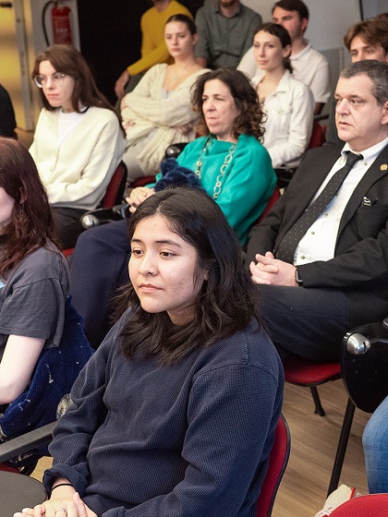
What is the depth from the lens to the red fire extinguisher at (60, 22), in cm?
699.2
